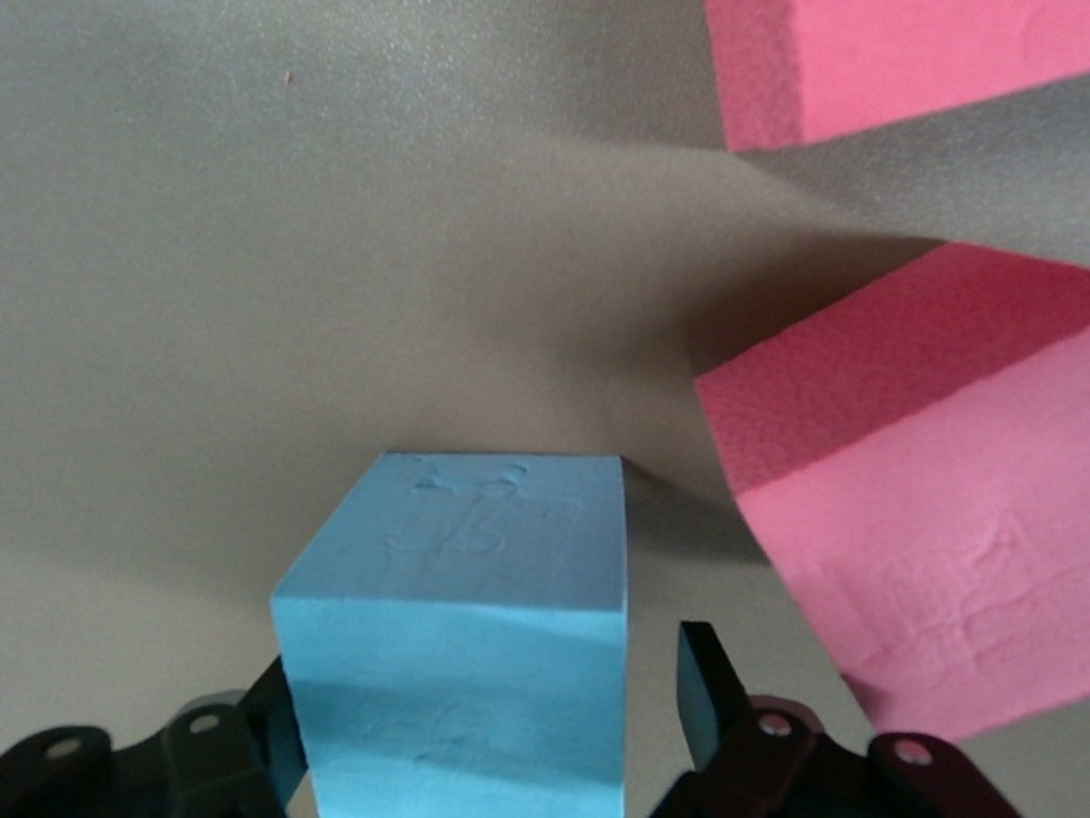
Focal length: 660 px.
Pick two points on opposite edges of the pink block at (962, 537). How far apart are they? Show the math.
Real size ≈ 8.2 cm
Opposite edges: (877, 283), (1022, 716)
Apparent size = √((1022 − 877)² + (716 − 283)²) = 457 px
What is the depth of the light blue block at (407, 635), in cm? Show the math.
Real size ≈ 6.0 cm
Opposite edges: (278, 635), (625, 635)
Apparent size = 625 − 278 = 347 px
Distance = focal length × real size ÷ apparent size = 660 × 6.0 ÷ 347 = 11.4 cm
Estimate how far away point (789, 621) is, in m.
0.174
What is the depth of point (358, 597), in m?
0.112
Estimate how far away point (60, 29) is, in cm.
13.8
